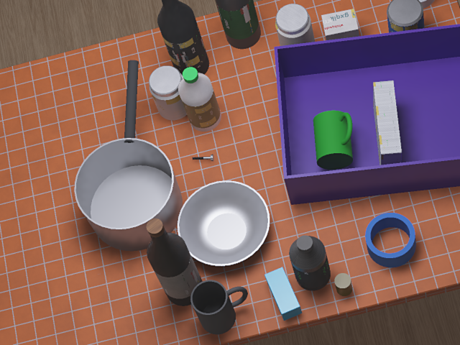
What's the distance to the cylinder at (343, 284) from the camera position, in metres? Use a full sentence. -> From the viewpoint of this photo, the cylinder at (343, 284) is 2.79 m away.
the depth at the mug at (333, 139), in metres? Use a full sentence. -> The picture puts the mug at (333, 139) at a depth of 2.89 m.
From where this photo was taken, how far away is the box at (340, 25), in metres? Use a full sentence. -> The box at (340, 25) appears at a camera distance of 3.00 m.
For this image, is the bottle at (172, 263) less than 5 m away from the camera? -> yes
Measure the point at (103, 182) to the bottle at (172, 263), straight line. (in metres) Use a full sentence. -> As the crow flies, the point at (103, 182) to the bottle at (172, 263) is 0.38 m.
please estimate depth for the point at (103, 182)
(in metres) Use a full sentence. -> The picture puts the point at (103, 182) at a depth of 3.01 m.
